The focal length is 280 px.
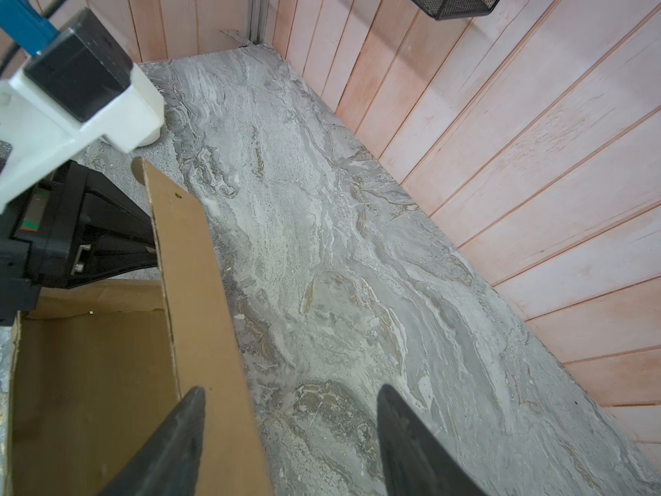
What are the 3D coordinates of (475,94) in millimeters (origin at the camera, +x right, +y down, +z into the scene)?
(197, -200, 417)

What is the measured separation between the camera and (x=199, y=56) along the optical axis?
1.738 feet

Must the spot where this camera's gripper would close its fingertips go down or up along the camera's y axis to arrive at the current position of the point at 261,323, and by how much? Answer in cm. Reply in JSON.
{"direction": "down", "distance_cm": 4.0}

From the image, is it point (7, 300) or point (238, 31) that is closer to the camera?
point (7, 300)

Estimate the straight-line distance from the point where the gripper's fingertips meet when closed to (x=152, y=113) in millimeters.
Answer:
129

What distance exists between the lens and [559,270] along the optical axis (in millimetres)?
437

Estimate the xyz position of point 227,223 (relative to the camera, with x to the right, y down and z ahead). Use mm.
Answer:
(-151, -33, 386)

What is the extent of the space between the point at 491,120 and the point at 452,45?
11.3 centimetres

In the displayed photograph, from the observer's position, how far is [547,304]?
0.47 m

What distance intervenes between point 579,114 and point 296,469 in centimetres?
48.3

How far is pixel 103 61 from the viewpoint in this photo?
0.10m

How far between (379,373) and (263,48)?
65.9 centimetres

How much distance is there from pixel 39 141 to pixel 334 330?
33.1 centimetres

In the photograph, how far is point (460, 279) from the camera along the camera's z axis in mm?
487

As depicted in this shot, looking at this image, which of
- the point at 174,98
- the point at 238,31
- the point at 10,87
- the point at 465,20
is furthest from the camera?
the point at 238,31

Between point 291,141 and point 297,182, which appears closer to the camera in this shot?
point 297,182

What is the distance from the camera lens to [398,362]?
0.39m

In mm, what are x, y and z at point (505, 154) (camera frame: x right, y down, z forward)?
(237, -122, 422)

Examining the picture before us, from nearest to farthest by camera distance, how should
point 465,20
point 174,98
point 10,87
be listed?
point 10,87, point 465,20, point 174,98

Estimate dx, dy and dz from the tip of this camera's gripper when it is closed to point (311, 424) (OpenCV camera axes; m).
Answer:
(-0.008, 0.136, 0.220)

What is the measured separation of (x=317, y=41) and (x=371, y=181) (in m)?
0.29

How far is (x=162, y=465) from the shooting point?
0.198 feet

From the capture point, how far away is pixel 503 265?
487 millimetres

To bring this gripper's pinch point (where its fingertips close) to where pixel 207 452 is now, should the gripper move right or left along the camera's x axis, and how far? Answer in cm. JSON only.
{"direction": "left", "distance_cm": 4.5}

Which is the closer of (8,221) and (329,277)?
(8,221)

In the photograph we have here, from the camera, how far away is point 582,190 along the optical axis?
38.7cm

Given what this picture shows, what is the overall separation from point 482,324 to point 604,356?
0.15 m
